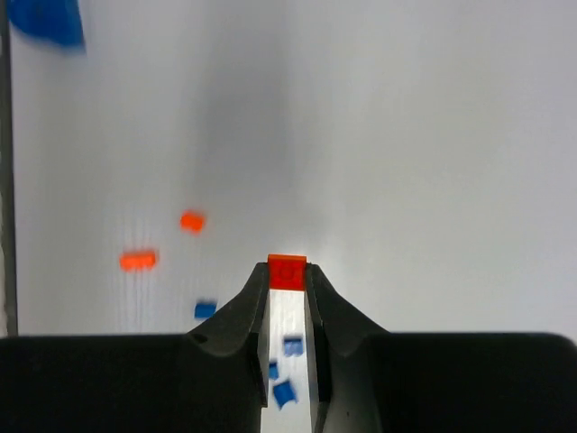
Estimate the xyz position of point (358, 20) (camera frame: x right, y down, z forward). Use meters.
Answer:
(0.046, -0.145, 0.254)

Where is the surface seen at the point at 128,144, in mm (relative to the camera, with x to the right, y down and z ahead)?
(-120, -55, 254)

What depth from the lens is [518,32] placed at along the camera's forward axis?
0.26 meters

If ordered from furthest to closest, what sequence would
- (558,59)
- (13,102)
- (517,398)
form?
(558,59) > (13,102) > (517,398)

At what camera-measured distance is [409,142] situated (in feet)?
0.88

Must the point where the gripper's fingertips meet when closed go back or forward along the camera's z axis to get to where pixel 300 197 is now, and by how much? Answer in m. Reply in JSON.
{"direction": "forward", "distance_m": 0.119}

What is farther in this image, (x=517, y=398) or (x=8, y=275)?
(x=8, y=275)

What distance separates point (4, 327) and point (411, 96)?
34.8cm

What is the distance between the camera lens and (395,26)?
25.7 centimetres

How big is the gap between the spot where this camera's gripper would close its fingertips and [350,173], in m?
0.14

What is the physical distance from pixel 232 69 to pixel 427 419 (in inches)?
10.32

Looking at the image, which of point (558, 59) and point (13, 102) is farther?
point (558, 59)

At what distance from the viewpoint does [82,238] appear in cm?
26.0

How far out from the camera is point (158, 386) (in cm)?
3.1

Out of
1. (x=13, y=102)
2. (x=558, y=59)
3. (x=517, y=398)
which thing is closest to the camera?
(x=517, y=398)

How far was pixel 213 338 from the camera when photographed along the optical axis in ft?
0.24

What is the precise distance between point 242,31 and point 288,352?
0.794 ft

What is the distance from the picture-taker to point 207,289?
0.27 m

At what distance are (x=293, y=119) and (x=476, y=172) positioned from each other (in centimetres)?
14.8

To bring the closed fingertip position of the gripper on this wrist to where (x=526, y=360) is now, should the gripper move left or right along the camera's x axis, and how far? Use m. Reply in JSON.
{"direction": "right", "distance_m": 0.024}

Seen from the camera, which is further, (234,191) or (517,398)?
(234,191)

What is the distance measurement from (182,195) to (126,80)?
0.292 feet

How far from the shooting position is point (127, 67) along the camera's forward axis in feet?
0.81

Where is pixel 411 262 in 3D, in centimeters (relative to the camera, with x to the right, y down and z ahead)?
(9.2, 3.3, 28.0)

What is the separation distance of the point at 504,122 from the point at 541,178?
0.06m

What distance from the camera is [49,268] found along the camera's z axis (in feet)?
0.86

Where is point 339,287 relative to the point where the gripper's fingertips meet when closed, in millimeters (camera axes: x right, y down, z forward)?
(38, 31, 130)
